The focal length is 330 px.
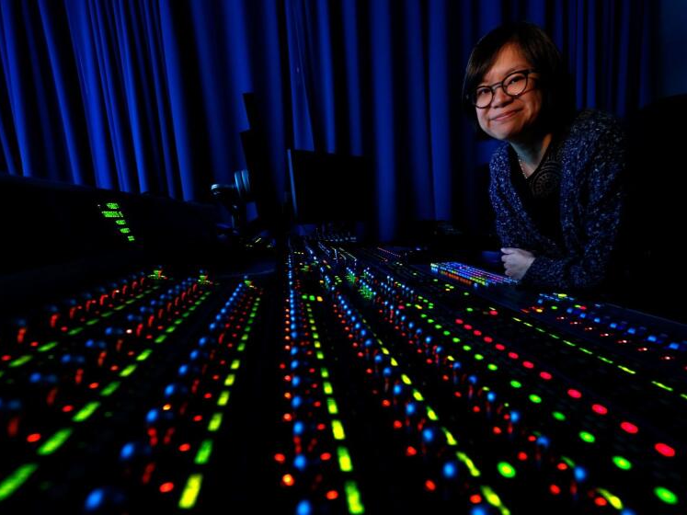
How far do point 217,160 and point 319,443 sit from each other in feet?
7.10

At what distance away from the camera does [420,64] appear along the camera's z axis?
219 centimetres

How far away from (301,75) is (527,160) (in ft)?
5.16

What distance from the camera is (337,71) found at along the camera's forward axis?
2.18 m

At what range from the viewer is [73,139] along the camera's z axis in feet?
7.00

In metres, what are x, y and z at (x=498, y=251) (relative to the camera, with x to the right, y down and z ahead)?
(0.70, -0.03, 1.46)

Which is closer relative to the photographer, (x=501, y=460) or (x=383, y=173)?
(x=501, y=460)

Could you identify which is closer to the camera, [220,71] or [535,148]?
[535,148]

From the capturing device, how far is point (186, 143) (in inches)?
80.6

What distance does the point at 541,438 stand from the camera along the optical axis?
0.23 meters

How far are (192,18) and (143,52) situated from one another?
374 millimetres

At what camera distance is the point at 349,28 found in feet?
6.96

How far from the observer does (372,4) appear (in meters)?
2.14

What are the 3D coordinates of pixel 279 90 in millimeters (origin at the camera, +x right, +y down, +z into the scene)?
(-406, -1069, 2135)

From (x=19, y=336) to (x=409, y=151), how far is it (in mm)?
2241

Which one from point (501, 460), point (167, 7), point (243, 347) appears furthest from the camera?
point (167, 7)

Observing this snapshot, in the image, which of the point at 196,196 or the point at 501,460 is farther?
the point at 196,196

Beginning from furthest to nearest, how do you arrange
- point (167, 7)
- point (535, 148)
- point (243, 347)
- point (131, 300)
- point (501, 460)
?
1. point (167, 7)
2. point (535, 148)
3. point (131, 300)
4. point (243, 347)
5. point (501, 460)

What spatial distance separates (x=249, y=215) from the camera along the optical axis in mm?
2232

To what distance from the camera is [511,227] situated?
1.23 metres

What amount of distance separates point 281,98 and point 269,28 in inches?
16.6

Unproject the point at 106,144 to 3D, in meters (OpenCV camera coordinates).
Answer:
(-1.49, -0.71, 2.14)

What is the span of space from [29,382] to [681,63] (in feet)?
12.5
